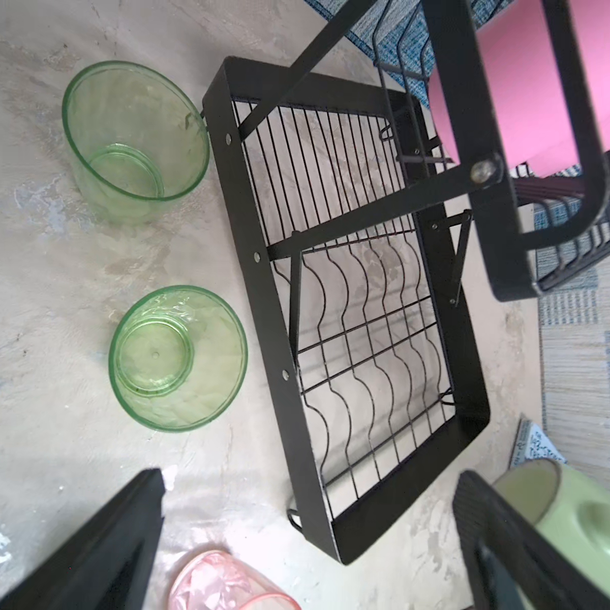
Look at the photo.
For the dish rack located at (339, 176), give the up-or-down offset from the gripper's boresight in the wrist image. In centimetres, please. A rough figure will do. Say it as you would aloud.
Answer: Up: two centimetres
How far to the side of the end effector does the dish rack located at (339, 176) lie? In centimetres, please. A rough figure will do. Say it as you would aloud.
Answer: Right: three centimetres
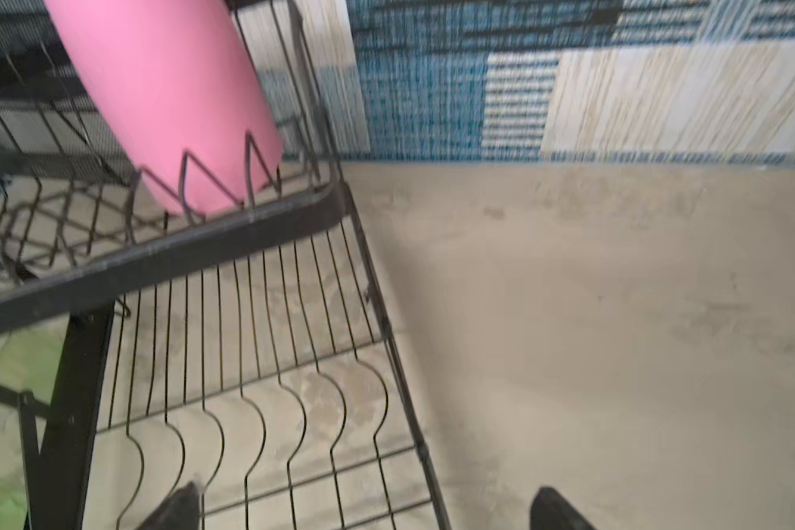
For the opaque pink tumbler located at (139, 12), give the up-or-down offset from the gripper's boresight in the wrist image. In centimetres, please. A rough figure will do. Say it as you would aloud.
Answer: Up: eleven centimetres
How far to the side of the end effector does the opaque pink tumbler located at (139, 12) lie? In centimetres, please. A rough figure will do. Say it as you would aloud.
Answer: Left: nine centimetres
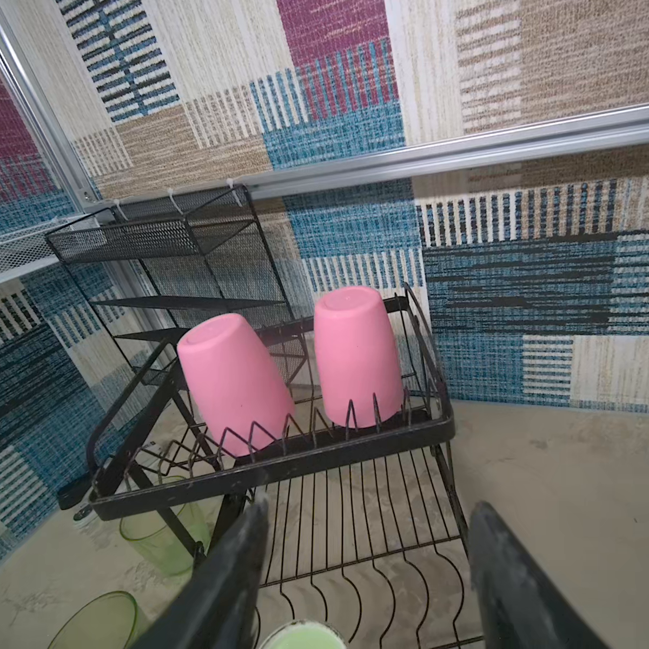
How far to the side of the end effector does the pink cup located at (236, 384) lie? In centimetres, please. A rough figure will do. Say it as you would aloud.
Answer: Left: twelve centimetres
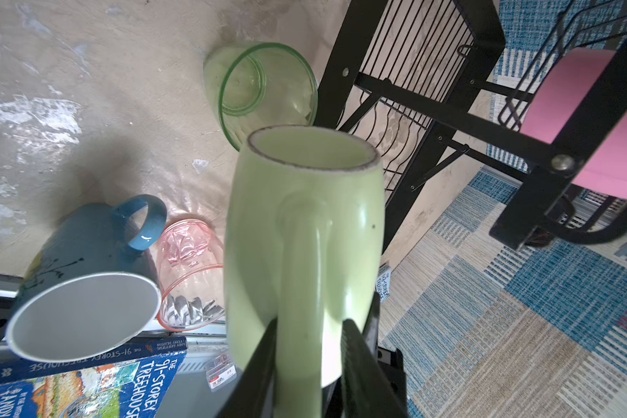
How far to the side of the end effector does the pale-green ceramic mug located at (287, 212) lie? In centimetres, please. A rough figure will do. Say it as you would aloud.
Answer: Left: one centimetre
